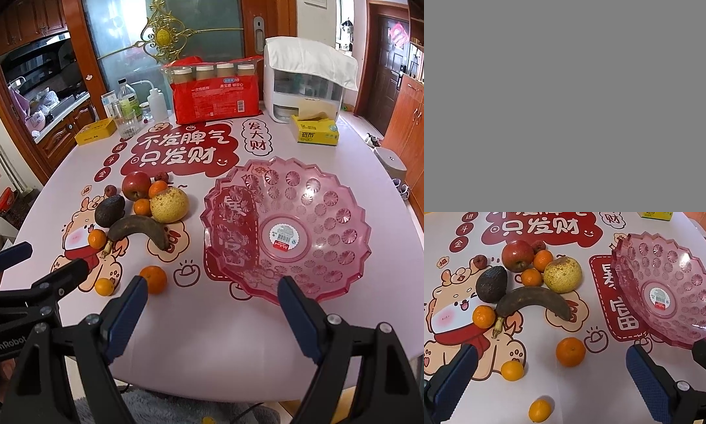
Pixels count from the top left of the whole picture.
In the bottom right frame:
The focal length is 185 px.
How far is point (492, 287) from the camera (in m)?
0.30
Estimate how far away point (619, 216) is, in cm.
51.6
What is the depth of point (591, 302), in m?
0.34
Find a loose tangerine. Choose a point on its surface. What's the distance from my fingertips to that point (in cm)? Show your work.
Where the fingertips would meet: pixel (549, 342), depth ≈ 13.1 cm
Loose tangerine: pixel (570, 351), depth ≈ 25.9 cm
Forward = object depth − fingertip depth = 25.9 − 13.1 = 12.8 cm
Right of the fingertips ≈ 3.1 cm
Down from the fingertips ≈ 4.9 cm
Straight-line distance = √(forward² + right² + down²) = √(12.8² + 3.1² + 4.9²) = 14.1 cm
